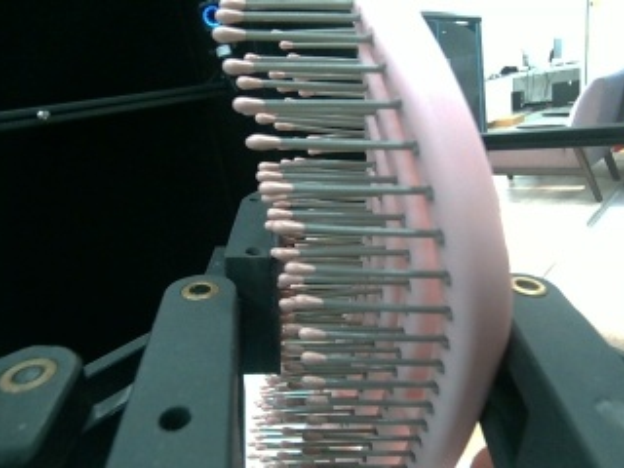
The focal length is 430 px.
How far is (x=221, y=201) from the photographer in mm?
1294

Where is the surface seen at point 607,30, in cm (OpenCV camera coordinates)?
(270.6, -186.8, 388.0)

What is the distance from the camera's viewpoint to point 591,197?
2998 mm

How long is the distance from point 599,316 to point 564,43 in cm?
364.1

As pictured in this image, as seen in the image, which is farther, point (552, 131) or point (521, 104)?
point (521, 104)

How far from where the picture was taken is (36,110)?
3.035 feet

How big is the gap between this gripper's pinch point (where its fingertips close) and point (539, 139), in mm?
962

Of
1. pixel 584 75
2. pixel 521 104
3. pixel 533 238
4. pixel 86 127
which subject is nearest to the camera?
pixel 86 127

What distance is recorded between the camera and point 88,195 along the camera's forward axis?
1051 mm

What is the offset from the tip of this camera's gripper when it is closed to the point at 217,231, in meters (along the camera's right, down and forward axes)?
(-0.297, -0.015, 1.186)

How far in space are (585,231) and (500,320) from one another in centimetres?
288.0

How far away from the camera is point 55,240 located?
1019 mm

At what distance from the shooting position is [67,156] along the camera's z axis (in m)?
1.000

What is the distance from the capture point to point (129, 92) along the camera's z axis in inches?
42.18

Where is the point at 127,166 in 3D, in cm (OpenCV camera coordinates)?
(-48.1, -17.6, 110.0)

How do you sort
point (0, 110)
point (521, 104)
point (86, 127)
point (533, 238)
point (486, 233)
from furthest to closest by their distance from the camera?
point (521, 104), point (533, 238), point (86, 127), point (0, 110), point (486, 233)

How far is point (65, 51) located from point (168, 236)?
0.518 meters

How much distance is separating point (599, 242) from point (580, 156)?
3.134 ft

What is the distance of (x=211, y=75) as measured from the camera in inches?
47.97

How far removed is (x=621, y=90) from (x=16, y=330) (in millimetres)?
3616

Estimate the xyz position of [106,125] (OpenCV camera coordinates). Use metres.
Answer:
(-0.511, -0.269, 1.043)

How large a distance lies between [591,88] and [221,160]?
2.904m

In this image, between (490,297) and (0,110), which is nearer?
(490,297)

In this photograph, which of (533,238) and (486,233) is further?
(533,238)

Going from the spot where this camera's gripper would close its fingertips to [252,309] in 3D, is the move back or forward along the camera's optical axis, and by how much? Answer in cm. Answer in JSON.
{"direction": "back", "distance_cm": 2.8}

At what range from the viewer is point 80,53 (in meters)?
0.988

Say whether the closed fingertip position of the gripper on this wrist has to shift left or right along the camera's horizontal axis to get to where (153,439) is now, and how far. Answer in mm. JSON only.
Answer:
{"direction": "left", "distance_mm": 26}
